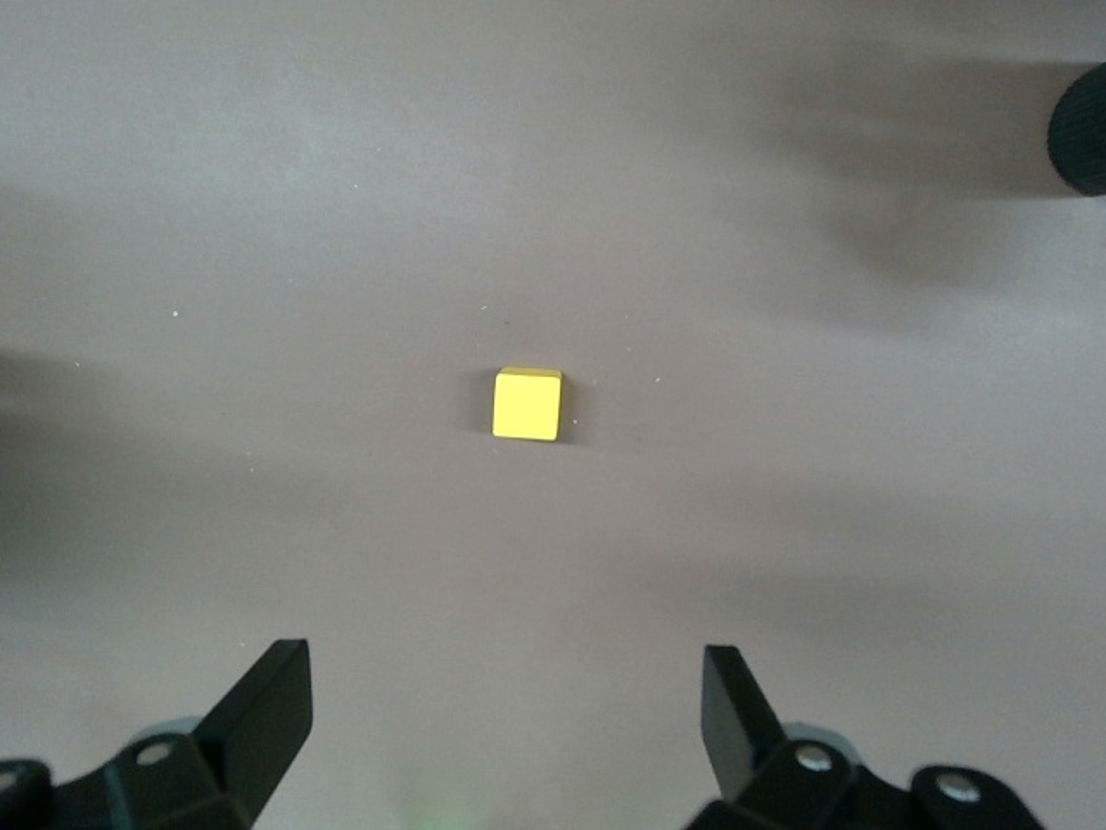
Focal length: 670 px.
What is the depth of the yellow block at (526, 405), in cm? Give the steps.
True size ≈ 5.4 cm
Edge pixels: (524, 437), (529, 368)
Size in the image = √((529 − 524)² + (437 − 368)²) = 69 px
Depth = focal length × true size ÷ size in the image = 670 × 5.4 ÷ 69 = 52.4 cm
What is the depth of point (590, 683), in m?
0.612
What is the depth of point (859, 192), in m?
0.520
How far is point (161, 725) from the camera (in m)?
0.637
